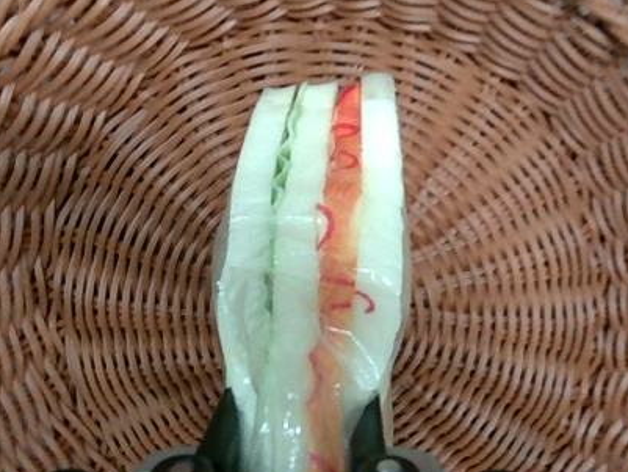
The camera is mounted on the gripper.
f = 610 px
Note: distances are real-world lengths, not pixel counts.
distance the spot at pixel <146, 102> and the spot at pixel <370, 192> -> 11.0 centimeters
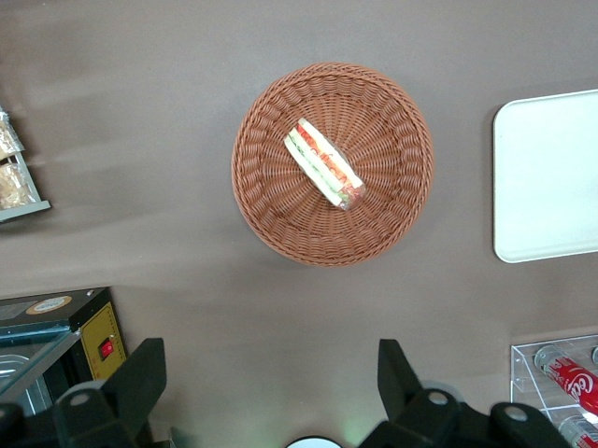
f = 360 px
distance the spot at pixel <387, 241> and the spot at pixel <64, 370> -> 49.4 centimeters
